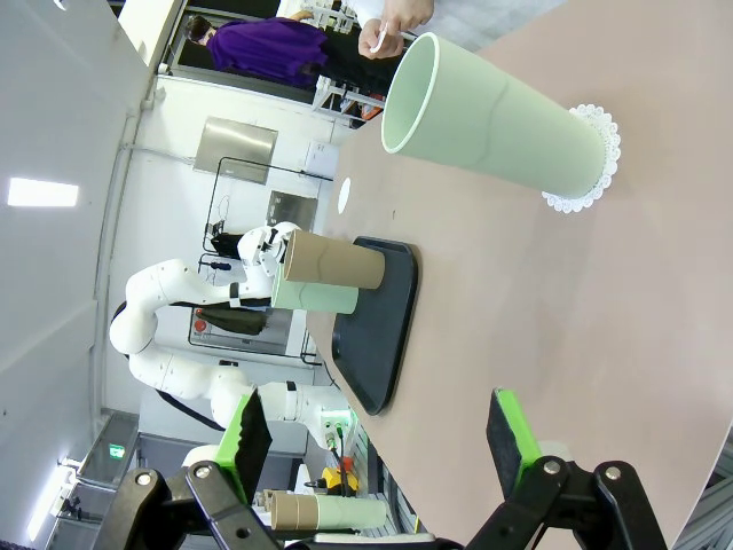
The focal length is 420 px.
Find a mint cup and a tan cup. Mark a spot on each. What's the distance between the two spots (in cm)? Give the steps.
Mint cup: at (456, 111), depth: about 22.6 cm
Tan cup: at (316, 258), depth: about 63.9 cm
Gap across the image: about 14.8 cm
Depth gap = 63.9 - 22.6 = 41.3 cm
Total distance = sqrt(gap across the image^2 + depth gap^2) = sqrt(14.8^2 + 41.3^2) = 43.9 cm
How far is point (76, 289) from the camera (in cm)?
309.0
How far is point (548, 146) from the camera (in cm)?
25.6
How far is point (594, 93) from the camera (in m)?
0.290
